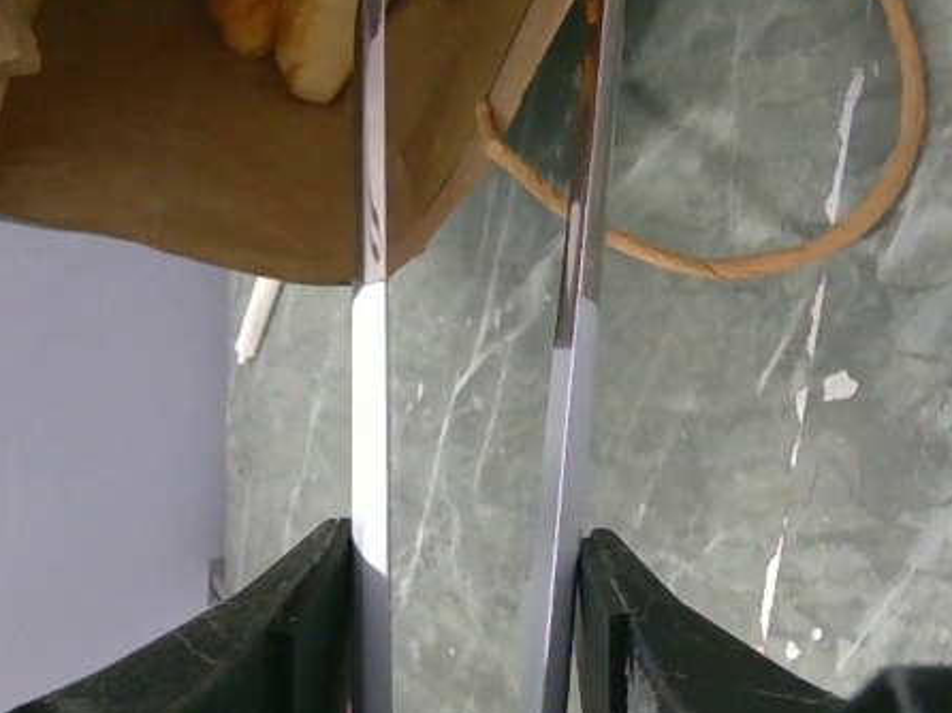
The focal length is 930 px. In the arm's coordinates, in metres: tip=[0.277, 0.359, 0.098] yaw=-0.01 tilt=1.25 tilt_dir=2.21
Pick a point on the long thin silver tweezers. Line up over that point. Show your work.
Long thin silver tweezers: at (556, 583)
Going straight down, the gripper lands at: (849, 519)
Offset right in the image ≈ 0.020 m, ignoring height (the point only appears left of the landing spot because of the viewpoint)
Offset up in the image ≈ -0.003 m
Image right, in the arm's axes = (cos(yaw), sin(yaw)) = (cos(-0.01), sin(-0.01)) = (1.000, -0.010)
Image up, in the arm's axes = (-sin(yaw), cos(yaw)) = (0.010, 1.000)
Move = offset right × image right + offset up × image up = 0.020 × (1.000, -0.010) + (-0.003) × (0.010, 1.000) = (0.020, -0.003) m
Target = tip + move = (0.277, 0.359) + (0.020, -0.003) = (0.297, 0.356) m
Distance to move = √(0.020² + (-0.003)²) = 0.02022 m
Already lined up (within 0.02 m)? 0.02022 ≥ 0.02, so no
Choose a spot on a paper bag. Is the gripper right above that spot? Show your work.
Paper bag: at (154, 146)
Going straight down, the gripper lands at: (849, 519)
Offset right in the image ≈ -0.163 m
Offset up in the image ≈ 0.102 m
Image right, in the arm's axes = (cos(yaw), sin(yaw)) = (cos(-0.01), sin(-0.01)) = (1.000, -0.010)
Image up, in the arm's axes = (-sin(yaw), cos(yaw)) = (0.010, 1.000)
Move = offset right × image right + offset up × image up = -0.163 × (1.000, -0.010) + 0.102 × (0.010, 1.000) = (-0.162, 0.104) m
Target = tip + move = (0.277, 0.359) + (-0.162, 0.104) = (0.115, 0.463) m
Distance to move = √((-0.162)² + 0.104²) = 0.193 m
Lined up (within 0.02 m)? 0.193 ≥ 0.02, so no
